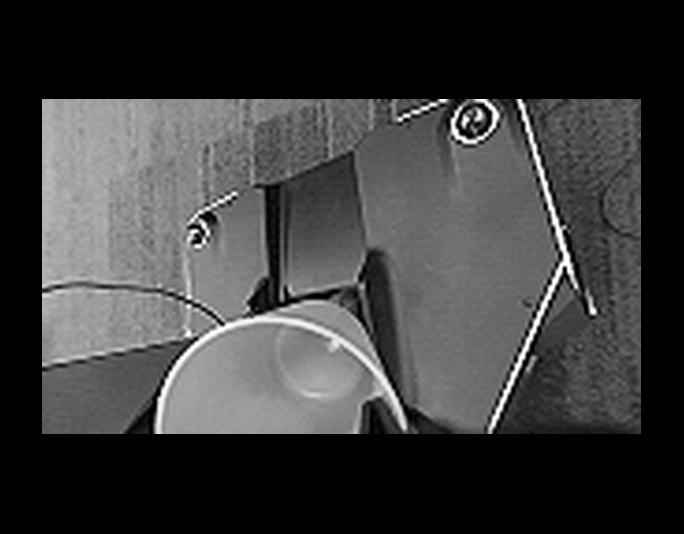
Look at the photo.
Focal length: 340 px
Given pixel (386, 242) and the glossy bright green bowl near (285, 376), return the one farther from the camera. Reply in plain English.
Of pixel (386, 242) and the glossy bright green bowl near (285, 376), the more distant from the viewpoint is pixel (386, 242).
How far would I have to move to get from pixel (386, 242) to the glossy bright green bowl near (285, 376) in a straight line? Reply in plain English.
The distance from pixel (386, 242) to the glossy bright green bowl near (285, 376) is 32.2 cm.
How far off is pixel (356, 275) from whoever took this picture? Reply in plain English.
The depth of pixel (356, 275) is 51.0 cm.
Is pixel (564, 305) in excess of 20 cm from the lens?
Yes.
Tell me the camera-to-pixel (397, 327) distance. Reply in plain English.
Pixel (397, 327) is at a depth of 44.6 cm.
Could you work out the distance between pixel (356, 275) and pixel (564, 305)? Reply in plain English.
Measured in 3D, the distance from pixel (356, 275) to pixel (564, 305) is 26.4 cm.
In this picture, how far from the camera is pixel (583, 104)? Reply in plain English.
From the lens, pixel (583, 104) is about 60.4 cm away.
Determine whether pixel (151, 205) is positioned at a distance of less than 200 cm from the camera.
Yes.
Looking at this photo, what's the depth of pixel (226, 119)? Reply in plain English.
Pixel (226, 119) is at a depth of 104.5 cm.
